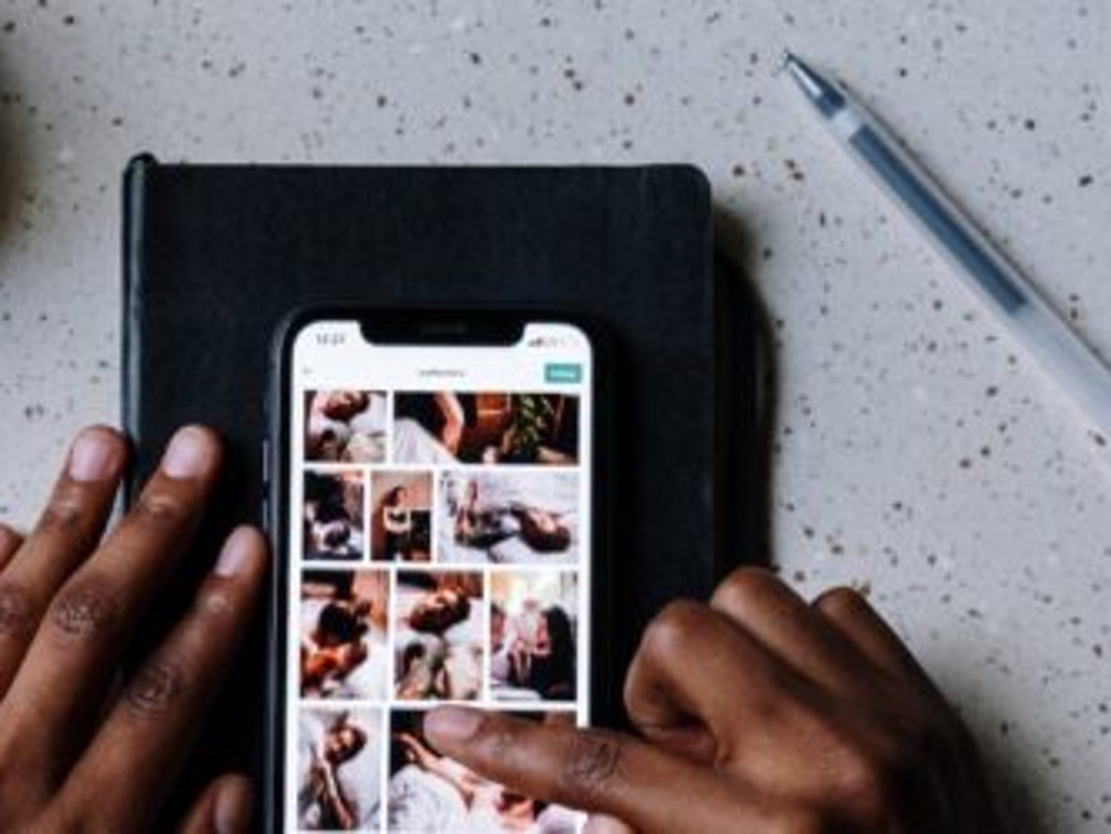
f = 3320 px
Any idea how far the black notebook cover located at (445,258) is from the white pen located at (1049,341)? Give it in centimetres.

Best guess: 13.3cm.

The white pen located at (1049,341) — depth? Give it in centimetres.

About 72.2cm from the camera.

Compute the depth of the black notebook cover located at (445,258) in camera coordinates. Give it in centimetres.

71.5cm.

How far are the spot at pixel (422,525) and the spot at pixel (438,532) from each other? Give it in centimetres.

Approximately 0.4cm.

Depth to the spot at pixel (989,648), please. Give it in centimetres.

The camera is 72.0cm from the spot at pixel (989,648).

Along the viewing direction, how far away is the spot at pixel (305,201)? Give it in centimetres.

It's about 71.6cm away.

